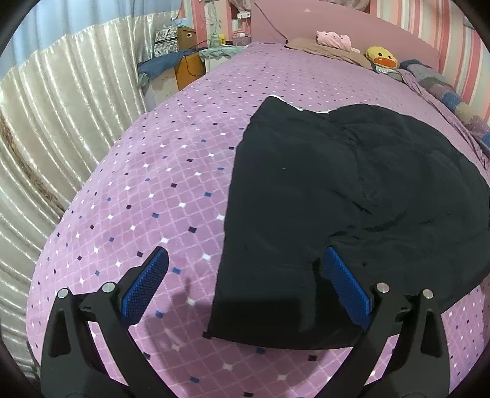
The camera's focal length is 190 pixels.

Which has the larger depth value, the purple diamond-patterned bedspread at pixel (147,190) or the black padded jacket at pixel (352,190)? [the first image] the purple diamond-patterned bedspread
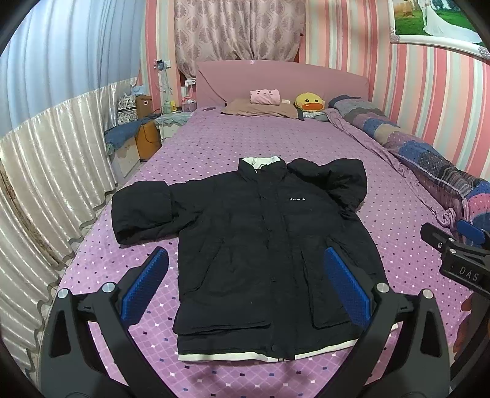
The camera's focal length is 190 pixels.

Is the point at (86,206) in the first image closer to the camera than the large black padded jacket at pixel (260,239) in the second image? yes
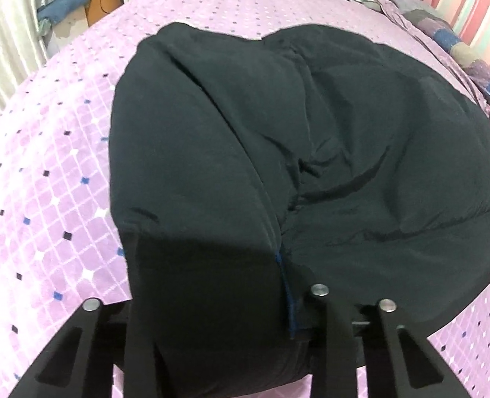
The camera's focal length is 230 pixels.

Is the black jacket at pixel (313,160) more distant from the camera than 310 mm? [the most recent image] no
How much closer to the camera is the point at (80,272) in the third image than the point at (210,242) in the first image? 58 mm
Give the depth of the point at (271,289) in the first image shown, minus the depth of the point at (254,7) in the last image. -327 mm
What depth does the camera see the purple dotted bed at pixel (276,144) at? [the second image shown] 1053 mm
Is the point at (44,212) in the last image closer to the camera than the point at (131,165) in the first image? yes
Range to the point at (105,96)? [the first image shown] 853 mm
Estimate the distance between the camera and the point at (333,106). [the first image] 418 mm
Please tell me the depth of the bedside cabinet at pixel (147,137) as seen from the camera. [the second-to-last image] 1794 mm
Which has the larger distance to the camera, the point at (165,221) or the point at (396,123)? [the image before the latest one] the point at (396,123)
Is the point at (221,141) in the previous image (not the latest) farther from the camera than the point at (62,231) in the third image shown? yes
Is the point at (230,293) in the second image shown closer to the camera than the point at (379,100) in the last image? no
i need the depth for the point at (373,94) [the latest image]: 177 mm
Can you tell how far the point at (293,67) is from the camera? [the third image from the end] 672 mm
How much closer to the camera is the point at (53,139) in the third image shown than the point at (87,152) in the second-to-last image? 930 mm
